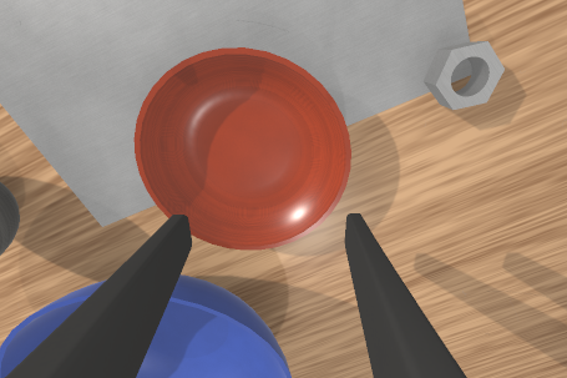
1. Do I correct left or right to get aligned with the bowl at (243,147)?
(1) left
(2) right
(1) left
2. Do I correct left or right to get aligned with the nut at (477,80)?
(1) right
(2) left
(1) right
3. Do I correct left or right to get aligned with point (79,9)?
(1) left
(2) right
(1) left
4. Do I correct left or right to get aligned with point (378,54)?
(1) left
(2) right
(2) right
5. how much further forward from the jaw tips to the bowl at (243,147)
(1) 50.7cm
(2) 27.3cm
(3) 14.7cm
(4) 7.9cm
(4) 7.9cm
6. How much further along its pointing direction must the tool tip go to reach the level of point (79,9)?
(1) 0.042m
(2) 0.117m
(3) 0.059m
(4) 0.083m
(4) 0.083m
